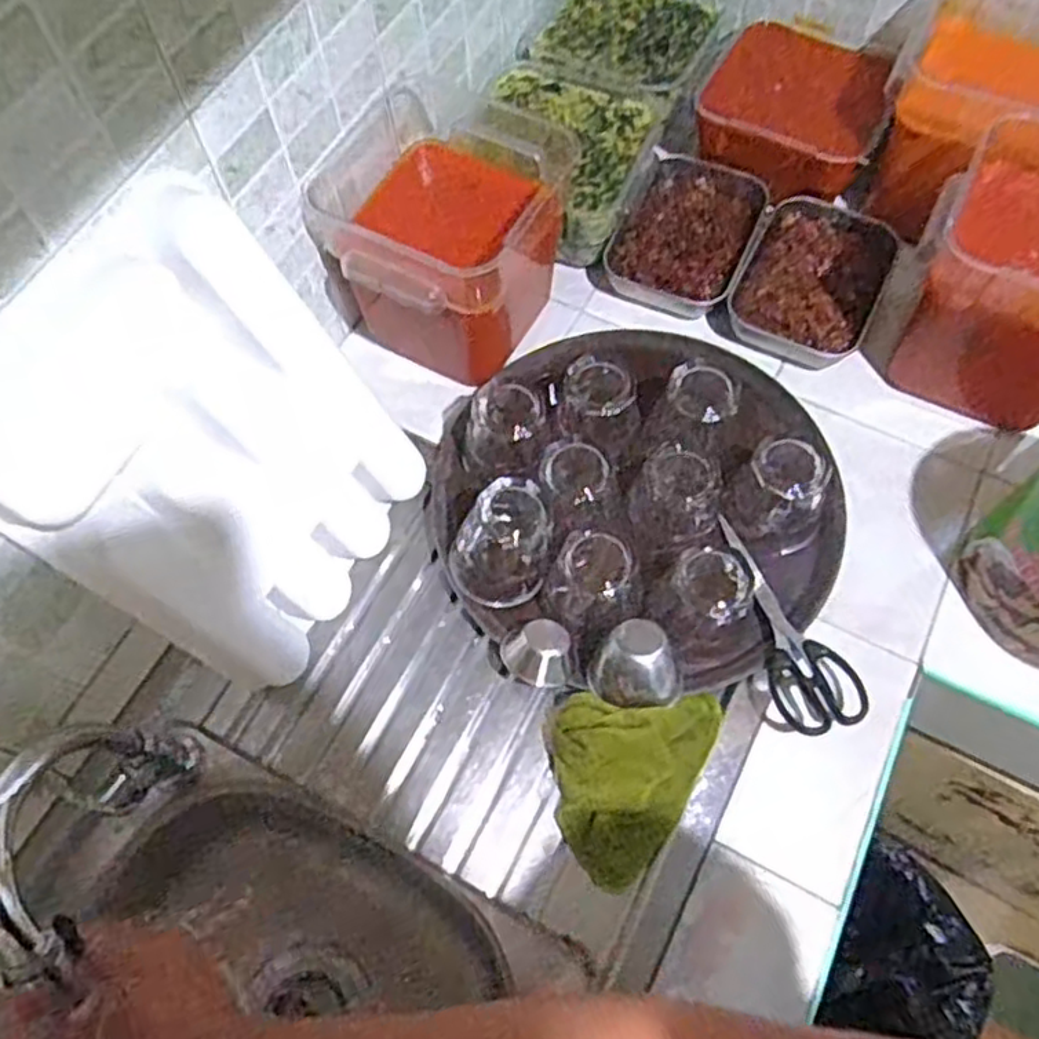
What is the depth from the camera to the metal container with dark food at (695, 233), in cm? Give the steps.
Edge pixels: (718, 164), (647, 307)
True span parallel to the image plane: about 16.0 cm
Span in pixels = sqrt((718 - 647)^2 + (307 - 164)^2) = 160 px
Focal length: about 840 px
Depth = focal length * true span / span in pixels = 840 * 16.0 / 160 = 84.0 cm
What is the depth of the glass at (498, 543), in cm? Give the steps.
Edge pixels: (503, 476), (503, 609)
True span parallel to the image plane: about 10.9 cm
Span in pixels = 609 - 476 = 133 px
Depth = focal length * true span / span in pixels = 840 * 10.9 / 133 = 68.8 cm
